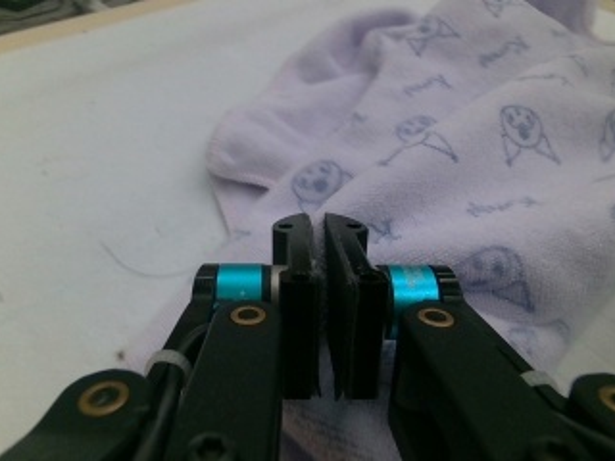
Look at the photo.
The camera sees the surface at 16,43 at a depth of 27.8 centimeters.
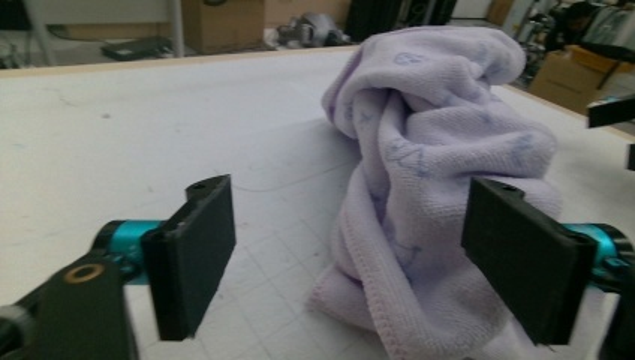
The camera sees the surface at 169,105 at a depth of 28.3 centimeters.
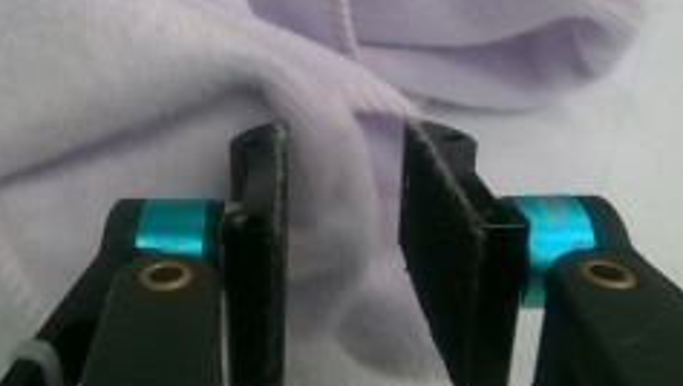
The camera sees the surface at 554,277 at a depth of 7.5 centimeters.
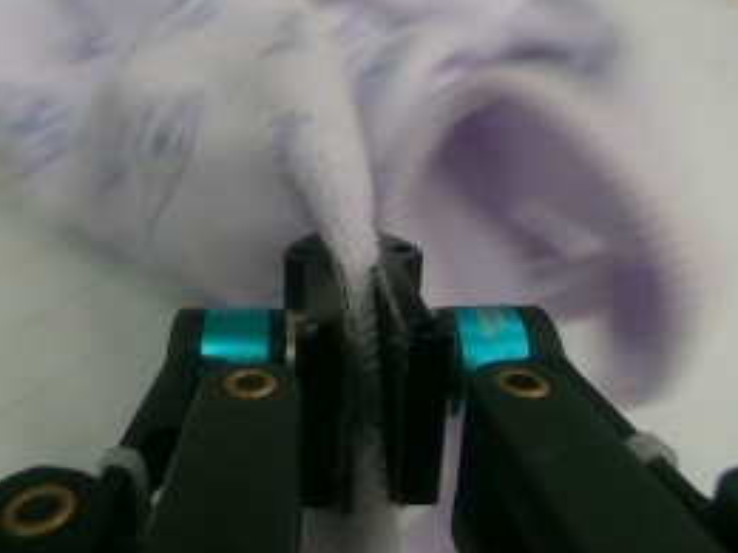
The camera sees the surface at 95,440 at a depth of 14.7 centimeters.
